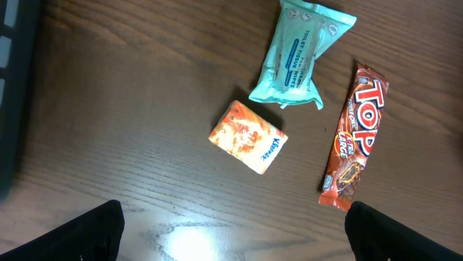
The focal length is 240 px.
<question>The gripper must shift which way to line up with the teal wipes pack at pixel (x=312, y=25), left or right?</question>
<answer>Right</answer>
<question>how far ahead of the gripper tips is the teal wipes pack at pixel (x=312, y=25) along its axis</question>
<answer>19.2 cm</answer>
